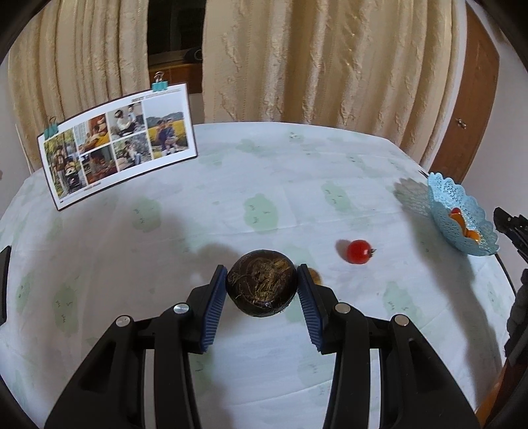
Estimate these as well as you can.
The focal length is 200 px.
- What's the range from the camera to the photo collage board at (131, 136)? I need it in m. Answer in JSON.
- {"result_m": 0.265}
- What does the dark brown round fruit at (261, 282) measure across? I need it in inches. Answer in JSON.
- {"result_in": 1.5}
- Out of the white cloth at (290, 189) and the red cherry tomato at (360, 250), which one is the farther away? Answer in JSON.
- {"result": "white cloth"}
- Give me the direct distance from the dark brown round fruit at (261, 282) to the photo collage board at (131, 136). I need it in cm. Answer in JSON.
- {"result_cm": 31.9}
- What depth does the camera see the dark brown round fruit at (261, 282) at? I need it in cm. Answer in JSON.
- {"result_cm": 10.1}
